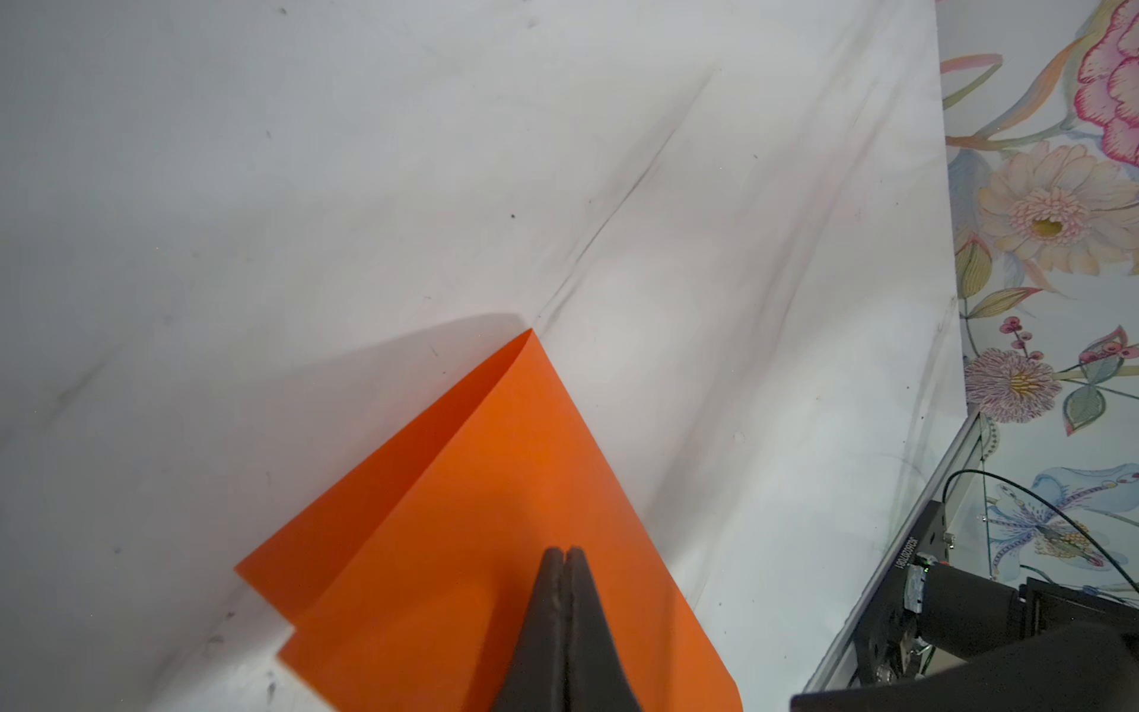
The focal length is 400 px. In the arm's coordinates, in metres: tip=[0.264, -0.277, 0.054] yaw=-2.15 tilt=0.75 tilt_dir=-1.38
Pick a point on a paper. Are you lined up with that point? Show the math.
Paper: at (493, 524)
Going straight down, the gripper lands at: (513, 539)
Gap right in the picture ≈ -0.006 m
Gap up in the picture ≈ 0.005 m
Picture right, in the arm's axes = (cos(yaw), sin(yaw)) = (cos(-2.15), sin(-2.15)) = (-0.547, -0.837)
Picture up, in the arm's axes = (-sin(yaw), cos(yaw)) = (0.837, -0.547)
Move = gap right × picture right + gap up × picture up = -0.006 × (-0.547, -0.837) + 0.005 × (0.837, -0.547) = (0.007, 0.002) m
Target = tip + move = (0.264, -0.277) + (0.007, 0.002) = (0.271, -0.275) m
Length of the move = √(0.007² + 0.002²) = 0.007 m
Lined up (within 0.02 m)? 0.007 < 0.02, so yes
